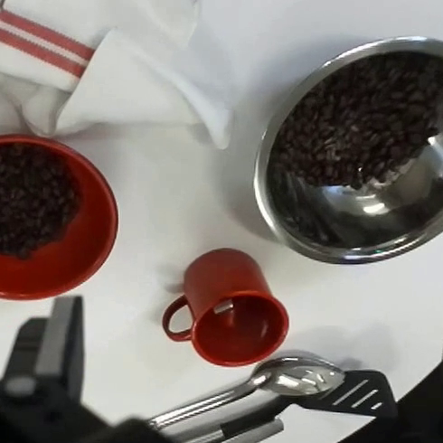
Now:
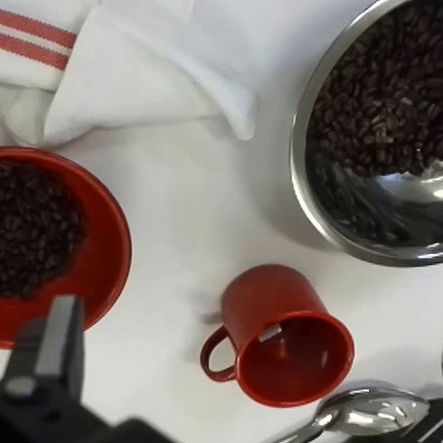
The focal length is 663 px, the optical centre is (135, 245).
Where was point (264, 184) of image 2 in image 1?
[231, 183]
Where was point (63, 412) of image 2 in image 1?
on the gripper
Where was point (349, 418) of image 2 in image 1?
[279, 380]
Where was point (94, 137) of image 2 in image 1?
[95, 131]
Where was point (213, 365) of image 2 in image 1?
[173, 327]
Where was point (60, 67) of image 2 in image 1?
[76, 74]
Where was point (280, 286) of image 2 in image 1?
[235, 268]
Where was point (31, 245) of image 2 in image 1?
[31, 213]
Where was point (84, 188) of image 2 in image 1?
[82, 172]
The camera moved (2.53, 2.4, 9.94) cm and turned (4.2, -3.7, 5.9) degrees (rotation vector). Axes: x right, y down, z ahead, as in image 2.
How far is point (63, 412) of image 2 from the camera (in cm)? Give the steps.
In image 1: it moves with the camera, so can't triangulate
Depth by eye ≈ 10.9 cm
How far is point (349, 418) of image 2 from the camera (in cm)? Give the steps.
In image 1: (279, 380)
Lens distortion: small
With the camera's turn undone = (279, 380) rotated by (-4.2, 3.7, -5.9) degrees = (344, 416)
Parallax in x = 344 − 349 = -5 px, too small to triangulate
Depth by eye ≈ 59.1 cm
